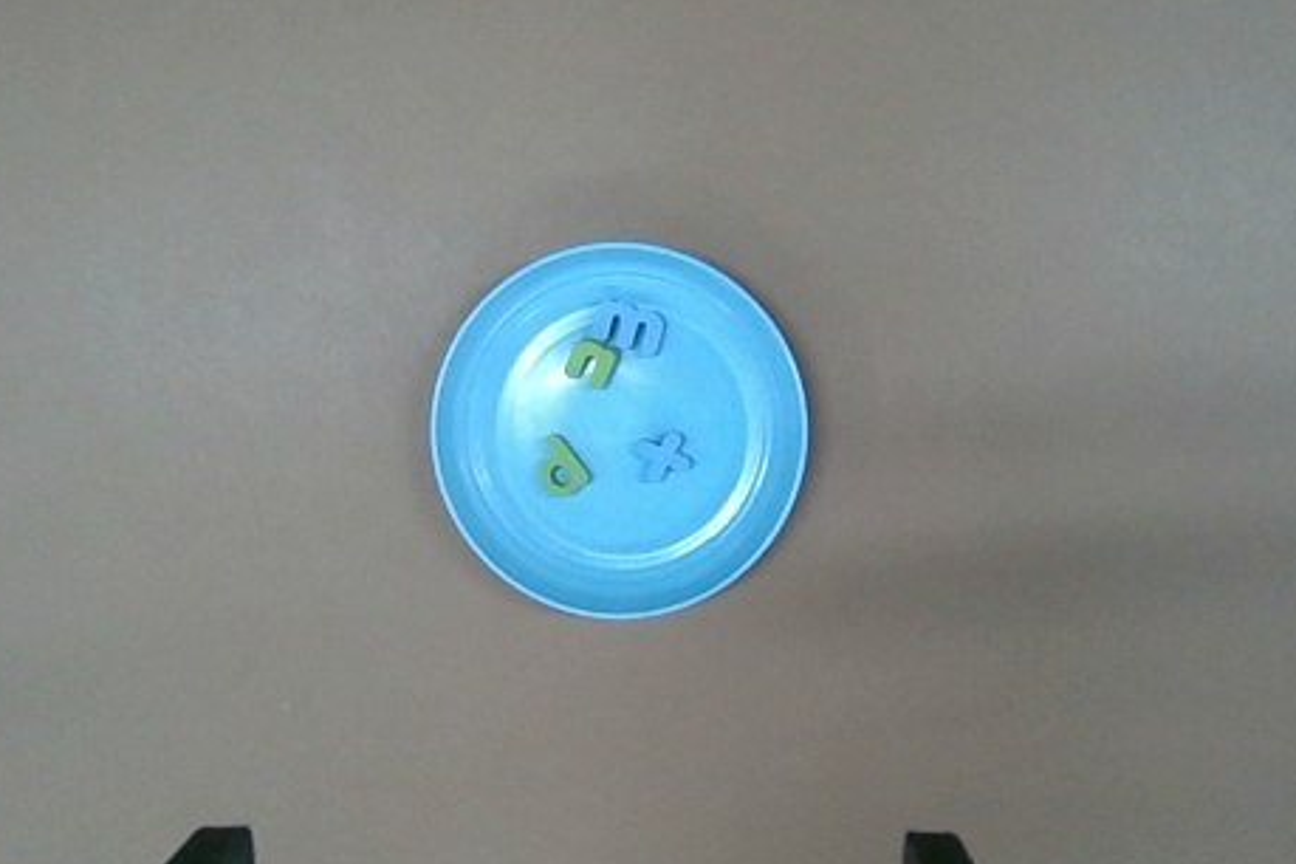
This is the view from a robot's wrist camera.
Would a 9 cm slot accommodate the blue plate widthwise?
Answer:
nope
